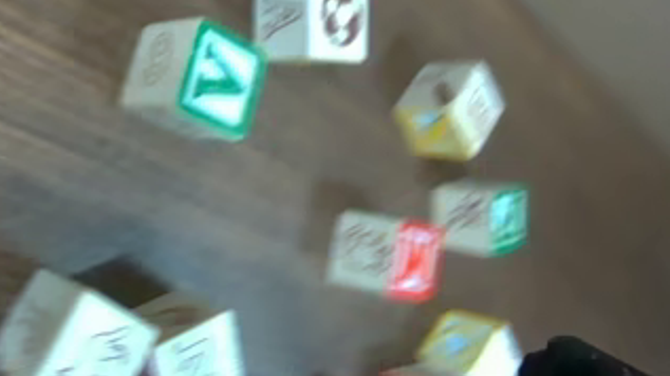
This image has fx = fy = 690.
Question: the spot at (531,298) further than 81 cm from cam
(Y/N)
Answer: N

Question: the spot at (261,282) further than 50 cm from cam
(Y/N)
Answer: N

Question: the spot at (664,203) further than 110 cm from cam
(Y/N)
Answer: N

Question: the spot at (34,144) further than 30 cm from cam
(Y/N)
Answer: N

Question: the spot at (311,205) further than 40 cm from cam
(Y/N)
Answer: N

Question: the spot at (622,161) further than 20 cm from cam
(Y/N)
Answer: Y

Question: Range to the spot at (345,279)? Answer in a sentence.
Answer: The spot at (345,279) sits about 29.2 cm away.

